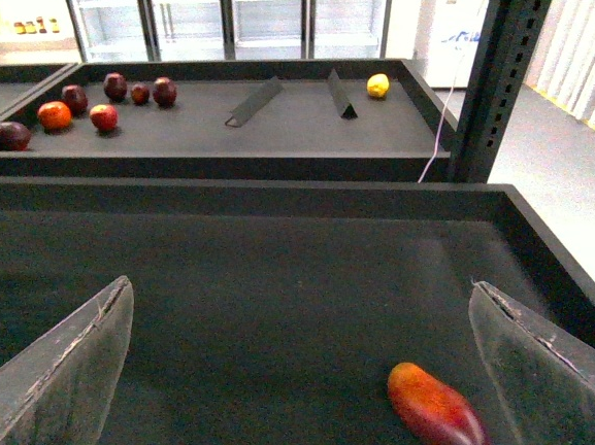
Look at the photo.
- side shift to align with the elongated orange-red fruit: 168mm right
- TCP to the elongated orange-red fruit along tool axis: 190mm
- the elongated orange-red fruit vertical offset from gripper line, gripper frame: 339mm down
